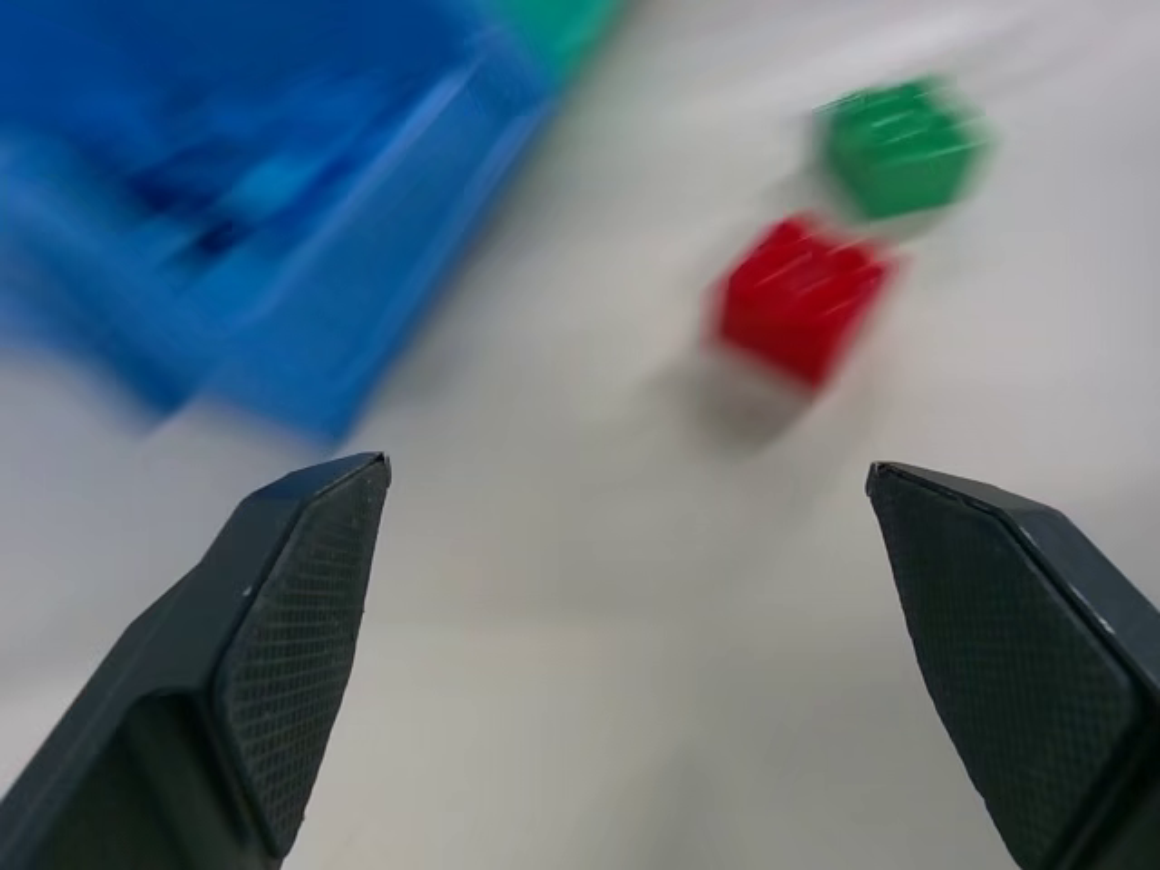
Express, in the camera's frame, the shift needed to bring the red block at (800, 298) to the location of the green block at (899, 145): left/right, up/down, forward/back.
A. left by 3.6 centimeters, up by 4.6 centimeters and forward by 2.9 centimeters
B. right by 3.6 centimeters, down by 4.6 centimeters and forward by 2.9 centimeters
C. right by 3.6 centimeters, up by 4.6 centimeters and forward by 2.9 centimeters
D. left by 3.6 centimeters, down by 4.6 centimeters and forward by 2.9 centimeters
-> C.
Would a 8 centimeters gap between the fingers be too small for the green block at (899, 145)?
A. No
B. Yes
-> A.
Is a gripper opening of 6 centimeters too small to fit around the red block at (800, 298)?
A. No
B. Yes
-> A.
